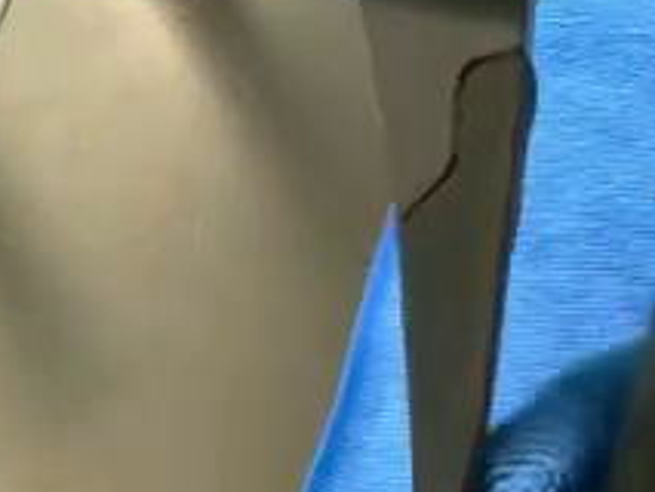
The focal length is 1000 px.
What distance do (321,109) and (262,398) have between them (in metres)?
0.10

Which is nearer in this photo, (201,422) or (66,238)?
(201,422)

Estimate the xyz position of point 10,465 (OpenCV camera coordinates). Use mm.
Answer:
(-93, 65, 295)

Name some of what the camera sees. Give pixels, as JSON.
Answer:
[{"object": "blue towel", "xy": [512, 475]}]

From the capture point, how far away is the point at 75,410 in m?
0.30

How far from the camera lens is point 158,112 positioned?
0.36 metres

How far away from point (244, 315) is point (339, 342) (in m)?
0.04

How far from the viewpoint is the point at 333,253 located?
28.2cm

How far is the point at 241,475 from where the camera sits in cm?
25.2

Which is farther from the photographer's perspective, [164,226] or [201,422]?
[164,226]

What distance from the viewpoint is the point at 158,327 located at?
29.9 centimetres

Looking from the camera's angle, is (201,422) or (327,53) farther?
(327,53)

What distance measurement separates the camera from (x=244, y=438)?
0.848 ft

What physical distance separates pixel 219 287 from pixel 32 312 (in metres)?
0.07

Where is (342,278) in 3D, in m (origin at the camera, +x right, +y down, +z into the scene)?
(0.005, 0.009, 0.275)

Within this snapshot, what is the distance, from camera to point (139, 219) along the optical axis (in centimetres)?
33.4

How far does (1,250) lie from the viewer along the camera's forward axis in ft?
1.19
